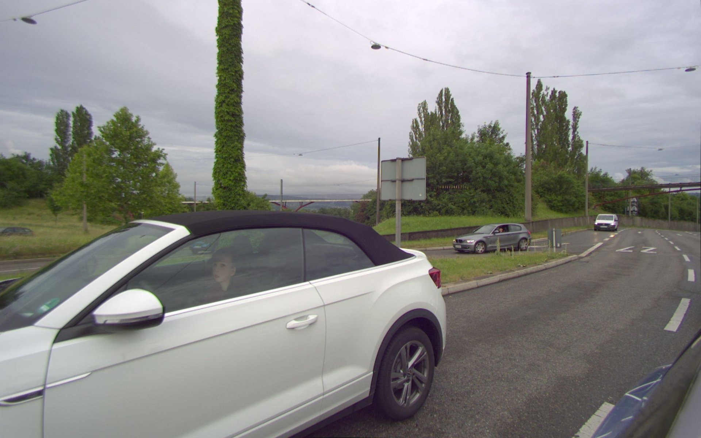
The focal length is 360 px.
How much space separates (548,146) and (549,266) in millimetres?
62903

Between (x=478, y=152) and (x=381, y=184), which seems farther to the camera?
(x=478, y=152)

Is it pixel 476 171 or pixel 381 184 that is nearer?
pixel 381 184

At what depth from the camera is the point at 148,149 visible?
1204 inches

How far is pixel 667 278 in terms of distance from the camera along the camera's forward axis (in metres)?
9.17

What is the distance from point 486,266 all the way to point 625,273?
3781 mm

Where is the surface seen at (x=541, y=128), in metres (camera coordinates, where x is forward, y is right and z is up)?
(65.32, 35.35, 14.99)

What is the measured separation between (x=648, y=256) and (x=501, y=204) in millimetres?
17259

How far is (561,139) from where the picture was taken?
7623 centimetres

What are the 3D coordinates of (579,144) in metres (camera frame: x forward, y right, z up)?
(64.17, 41.45, 11.96)

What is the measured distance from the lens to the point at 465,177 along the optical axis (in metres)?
38.6

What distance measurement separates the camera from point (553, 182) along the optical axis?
148 ft

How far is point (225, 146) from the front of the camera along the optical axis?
532 inches

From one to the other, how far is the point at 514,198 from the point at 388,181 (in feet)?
73.0

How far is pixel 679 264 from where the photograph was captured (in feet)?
39.6

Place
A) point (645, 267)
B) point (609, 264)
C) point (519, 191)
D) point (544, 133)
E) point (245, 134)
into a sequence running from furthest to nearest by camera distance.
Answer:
point (544, 133)
point (519, 191)
point (245, 134)
point (609, 264)
point (645, 267)

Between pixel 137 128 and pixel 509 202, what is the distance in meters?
32.4

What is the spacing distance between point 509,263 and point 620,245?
46.2 feet

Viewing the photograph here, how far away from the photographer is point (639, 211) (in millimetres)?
75179

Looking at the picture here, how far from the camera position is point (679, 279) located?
899 centimetres

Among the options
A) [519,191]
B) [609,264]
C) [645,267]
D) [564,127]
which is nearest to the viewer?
[645,267]

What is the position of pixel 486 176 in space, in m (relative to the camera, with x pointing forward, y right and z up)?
(31.95, 12.40, 3.30)

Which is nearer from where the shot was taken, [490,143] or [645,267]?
[645,267]
